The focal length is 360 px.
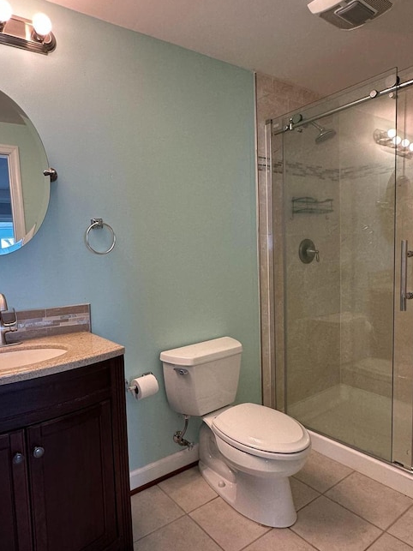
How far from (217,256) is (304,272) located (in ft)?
2.28

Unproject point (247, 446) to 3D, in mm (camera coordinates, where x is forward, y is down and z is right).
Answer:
(1571, 749, 175)

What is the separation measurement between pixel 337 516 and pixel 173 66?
2.40 metres

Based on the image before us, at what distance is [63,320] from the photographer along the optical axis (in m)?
1.60

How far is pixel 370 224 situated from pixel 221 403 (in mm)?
1399

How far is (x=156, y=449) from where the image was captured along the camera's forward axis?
1945 mm

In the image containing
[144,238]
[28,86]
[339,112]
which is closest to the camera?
[28,86]

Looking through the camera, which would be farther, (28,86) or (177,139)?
(177,139)

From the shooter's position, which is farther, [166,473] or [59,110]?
[166,473]

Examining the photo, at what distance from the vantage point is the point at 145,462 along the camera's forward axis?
6.25 ft

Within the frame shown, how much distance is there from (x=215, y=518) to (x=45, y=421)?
1057 millimetres

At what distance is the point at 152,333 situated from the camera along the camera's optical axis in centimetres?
190

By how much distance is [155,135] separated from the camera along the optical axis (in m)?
1.89

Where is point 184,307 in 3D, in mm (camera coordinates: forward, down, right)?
(2036, 182, -128)

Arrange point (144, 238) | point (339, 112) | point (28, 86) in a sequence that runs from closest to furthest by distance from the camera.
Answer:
point (28, 86), point (144, 238), point (339, 112)

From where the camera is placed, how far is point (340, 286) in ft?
8.19

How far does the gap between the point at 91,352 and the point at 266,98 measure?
1.99 meters

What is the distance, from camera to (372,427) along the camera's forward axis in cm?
215

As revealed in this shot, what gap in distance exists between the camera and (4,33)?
55.8 inches

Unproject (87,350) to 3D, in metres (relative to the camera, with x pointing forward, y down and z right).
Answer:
(1.29, 0.28, -0.44)

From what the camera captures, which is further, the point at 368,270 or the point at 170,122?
the point at 368,270

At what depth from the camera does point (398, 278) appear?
209 cm

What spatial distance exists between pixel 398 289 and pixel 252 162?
1146mm
